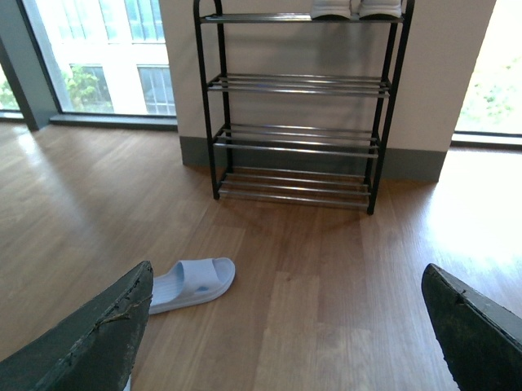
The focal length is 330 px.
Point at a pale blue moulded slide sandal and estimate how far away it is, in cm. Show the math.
Location: (192, 283)
Edge pixels: (185, 261), (195, 304)
Size in the image = √((195 − 185)² + (304 − 261)²) = 44 px
Real size ≈ 10.3 cm
Distance from the camera = focal length × real size ÷ size in the image = 330 × 10.3 ÷ 44 = 77.3 cm
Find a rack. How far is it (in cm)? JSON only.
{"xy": [334, 189], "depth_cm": 113.4}
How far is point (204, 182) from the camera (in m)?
1.181
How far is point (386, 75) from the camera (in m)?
0.945
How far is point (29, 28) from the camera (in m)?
1.494
